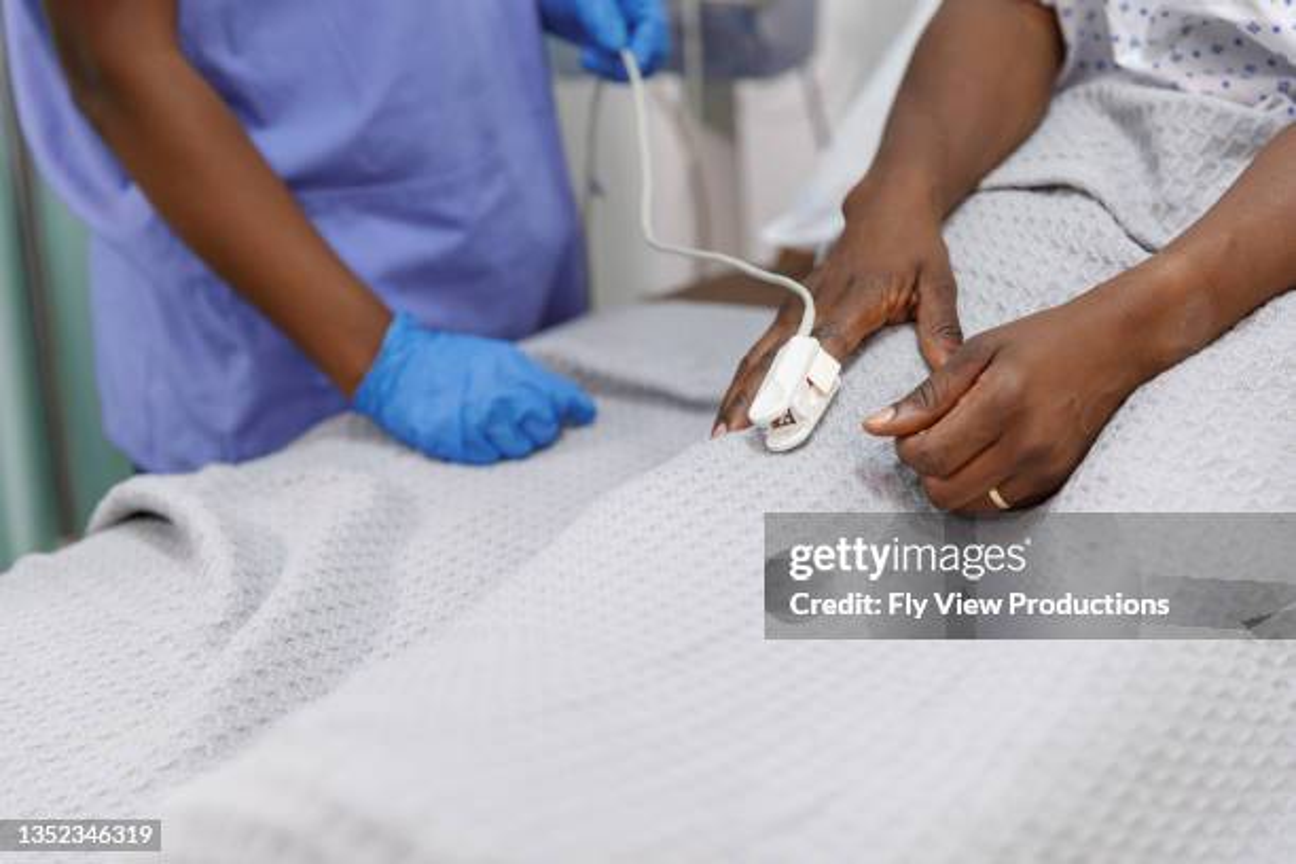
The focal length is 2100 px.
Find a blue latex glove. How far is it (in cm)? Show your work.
Location: (466, 397)
Edges: (365, 375), (591, 420)
Size in the image = √((591 - 365)² + (420 - 375)²) = 230 px
Actual size ≈ 13.0 cm
Depth = focal length × actual size / size in the image = 2100 × 13.0 / 230 = 118.7 cm
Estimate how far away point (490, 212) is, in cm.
135.0
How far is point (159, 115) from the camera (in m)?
1.159
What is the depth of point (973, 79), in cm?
114.4
